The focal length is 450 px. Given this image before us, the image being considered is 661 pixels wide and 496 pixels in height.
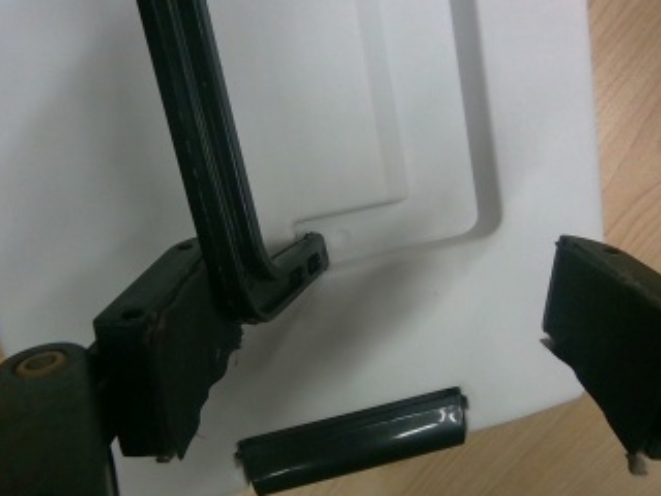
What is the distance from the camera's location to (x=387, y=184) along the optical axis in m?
0.126

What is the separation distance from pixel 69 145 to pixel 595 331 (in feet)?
0.422

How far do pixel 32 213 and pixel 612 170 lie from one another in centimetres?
18.3

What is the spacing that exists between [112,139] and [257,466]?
100mm

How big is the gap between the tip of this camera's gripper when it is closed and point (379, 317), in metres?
0.022

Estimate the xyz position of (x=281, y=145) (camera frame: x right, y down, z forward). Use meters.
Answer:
(-0.013, -0.028, 0.121)

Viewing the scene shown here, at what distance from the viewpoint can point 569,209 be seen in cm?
12.8

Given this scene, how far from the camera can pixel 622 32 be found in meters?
0.148

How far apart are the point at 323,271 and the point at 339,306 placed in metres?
0.012

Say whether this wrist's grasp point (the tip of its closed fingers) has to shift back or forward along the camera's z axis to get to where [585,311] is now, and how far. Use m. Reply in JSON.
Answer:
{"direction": "back", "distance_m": 0.030}

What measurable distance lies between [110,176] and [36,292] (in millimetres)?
37

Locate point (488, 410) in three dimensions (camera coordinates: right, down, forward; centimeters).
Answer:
(4.9, 5.1, 13.8)

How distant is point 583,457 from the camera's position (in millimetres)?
175

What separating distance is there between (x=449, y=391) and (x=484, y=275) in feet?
0.121

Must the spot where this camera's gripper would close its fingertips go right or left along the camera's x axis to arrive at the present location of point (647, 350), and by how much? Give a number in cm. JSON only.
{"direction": "right", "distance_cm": 3.6}

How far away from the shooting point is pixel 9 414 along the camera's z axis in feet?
0.189

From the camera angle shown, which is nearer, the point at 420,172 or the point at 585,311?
the point at 585,311

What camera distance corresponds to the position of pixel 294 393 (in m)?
0.133

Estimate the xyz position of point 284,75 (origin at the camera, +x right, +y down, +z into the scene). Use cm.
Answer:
(-1.2, -4.5, 11.8)

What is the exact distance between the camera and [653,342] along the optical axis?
67 millimetres

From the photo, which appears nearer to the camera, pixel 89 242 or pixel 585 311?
pixel 585 311

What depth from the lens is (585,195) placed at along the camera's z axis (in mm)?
128

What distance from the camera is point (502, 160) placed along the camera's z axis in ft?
0.410

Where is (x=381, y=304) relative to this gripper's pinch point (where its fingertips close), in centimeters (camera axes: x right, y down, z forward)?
(0.0, 0.9, 1.7)

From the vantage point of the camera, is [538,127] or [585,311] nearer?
[585,311]
